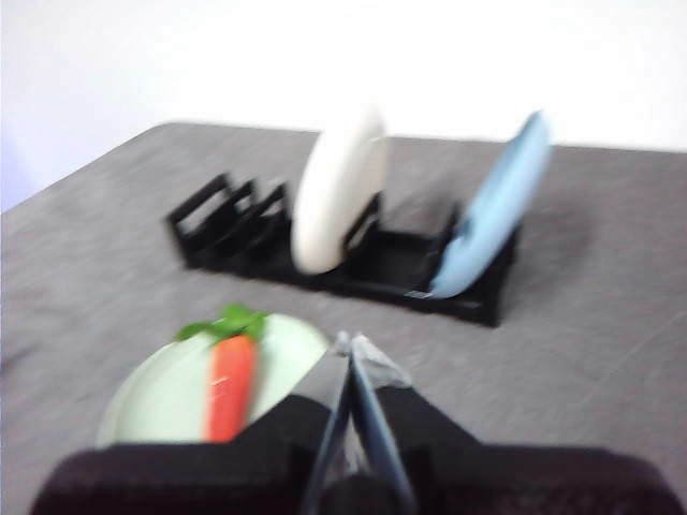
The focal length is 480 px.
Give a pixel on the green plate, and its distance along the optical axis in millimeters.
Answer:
[161,402], 457 millimeters

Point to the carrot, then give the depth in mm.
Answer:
(229, 385), 433 mm

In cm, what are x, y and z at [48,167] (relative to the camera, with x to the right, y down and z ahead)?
(-83.0, -24.1, 133.0)

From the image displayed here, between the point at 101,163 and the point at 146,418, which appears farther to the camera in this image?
the point at 101,163

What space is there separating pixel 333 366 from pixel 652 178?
0.672 metres

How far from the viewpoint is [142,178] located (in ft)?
2.806

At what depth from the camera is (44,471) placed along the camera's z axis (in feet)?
1.349

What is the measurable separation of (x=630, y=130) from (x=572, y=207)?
18.9 centimetres

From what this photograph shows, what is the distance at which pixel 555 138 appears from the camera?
74.8cm

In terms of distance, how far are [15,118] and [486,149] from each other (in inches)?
48.13

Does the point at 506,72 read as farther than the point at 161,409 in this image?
Yes

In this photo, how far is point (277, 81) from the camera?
0.899m

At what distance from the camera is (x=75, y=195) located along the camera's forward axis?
833mm

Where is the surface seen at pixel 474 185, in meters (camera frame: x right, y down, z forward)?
(0.174, -0.101, 0.687)

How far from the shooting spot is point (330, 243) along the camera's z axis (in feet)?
1.577

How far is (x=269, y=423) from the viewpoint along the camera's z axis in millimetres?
85

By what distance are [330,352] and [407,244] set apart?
468 mm

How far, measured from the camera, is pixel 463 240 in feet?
1.343

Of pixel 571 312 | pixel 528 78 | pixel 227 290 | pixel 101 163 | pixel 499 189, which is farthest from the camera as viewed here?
pixel 101 163
